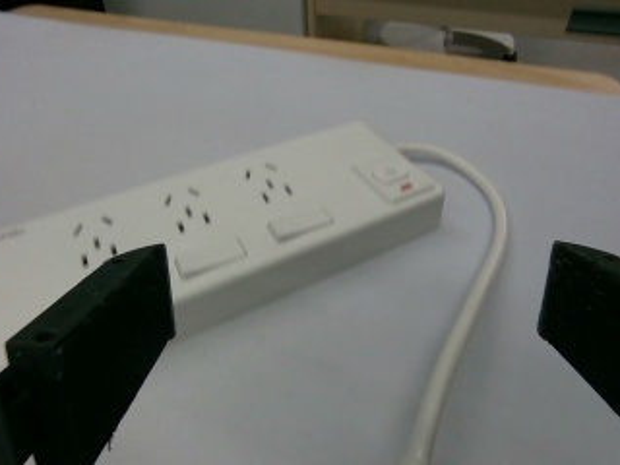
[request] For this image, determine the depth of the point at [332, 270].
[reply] Close to 20.4 centimeters.
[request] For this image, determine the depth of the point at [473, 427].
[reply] Close to 15.2 centimeters.
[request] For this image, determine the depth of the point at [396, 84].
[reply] Close to 35.7 centimeters.
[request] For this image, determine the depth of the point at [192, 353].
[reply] Close to 18.0 centimeters.
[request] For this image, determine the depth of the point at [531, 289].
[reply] Close to 19.5 centimeters.
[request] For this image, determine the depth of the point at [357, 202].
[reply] Close to 21.0 centimeters.
